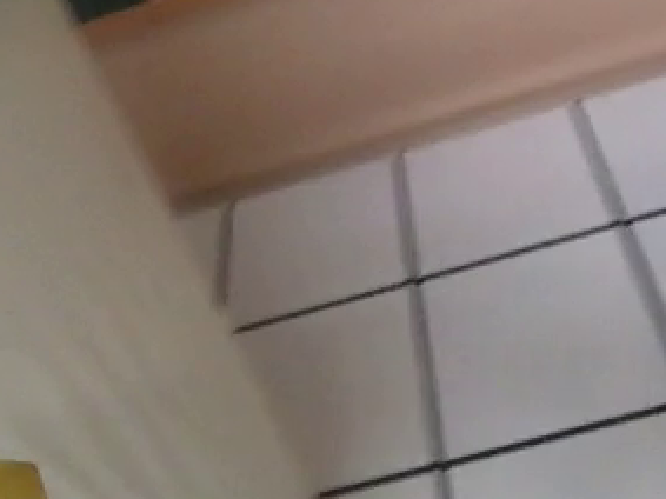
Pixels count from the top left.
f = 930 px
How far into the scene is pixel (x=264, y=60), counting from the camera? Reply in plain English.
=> The distance between the lens and pixel (x=264, y=60) is 52 centimeters.
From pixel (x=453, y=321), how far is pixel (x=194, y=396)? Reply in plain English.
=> The real-world distance between pixel (x=453, y=321) and pixel (x=194, y=396) is approximately 18 centimeters.
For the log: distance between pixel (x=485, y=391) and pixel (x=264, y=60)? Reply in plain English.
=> The real-world distance between pixel (x=485, y=391) and pixel (x=264, y=60) is approximately 23 centimeters.
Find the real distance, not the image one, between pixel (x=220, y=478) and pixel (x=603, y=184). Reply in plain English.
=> The Euclidean distance from pixel (x=220, y=478) to pixel (x=603, y=184) measures 26 centimeters.
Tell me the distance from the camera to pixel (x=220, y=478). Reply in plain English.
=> The depth at pixel (x=220, y=478) is 26 centimeters.
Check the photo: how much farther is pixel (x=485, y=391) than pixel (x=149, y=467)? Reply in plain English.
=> How much farther pixel (x=485, y=391) is than pixel (x=149, y=467) from the camera: 15 centimeters.
